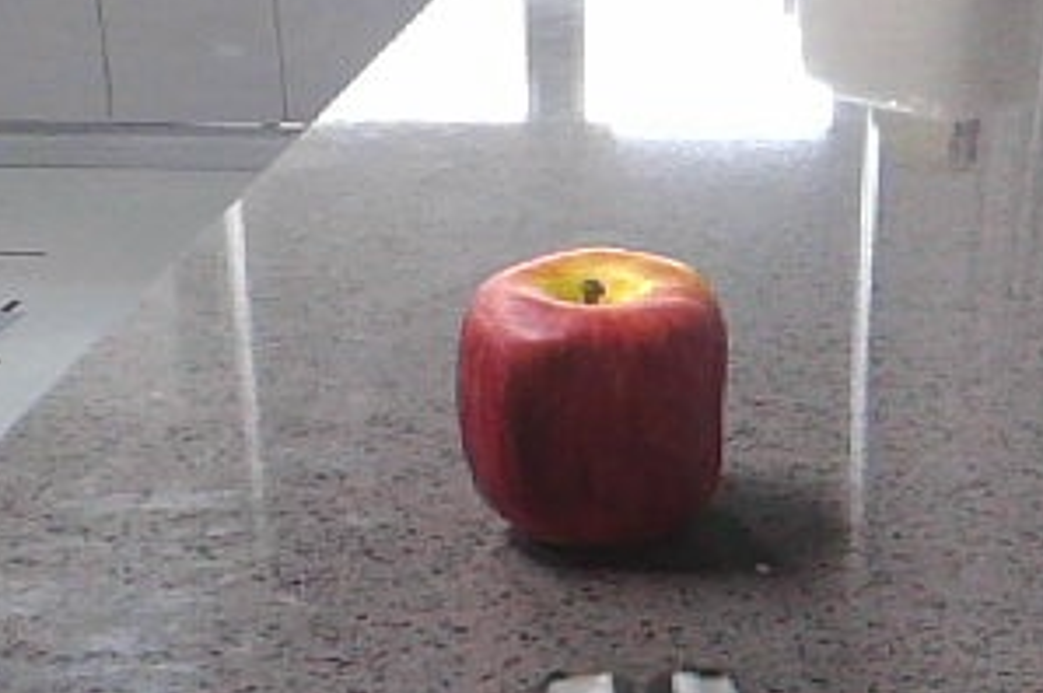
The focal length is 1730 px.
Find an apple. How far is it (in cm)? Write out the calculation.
Position in the image: (593, 351)
Endpoints: (593, 250), (593, 547)
Apparent span = 547 − 250 = 297 px
Physical span ≈ 7.5 cm
Distance = focal length × physical span / apparent span = 1730 × 7.5 / 297 = 43.7 cm
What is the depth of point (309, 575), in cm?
42.1
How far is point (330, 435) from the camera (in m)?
0.50
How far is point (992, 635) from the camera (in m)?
0.40
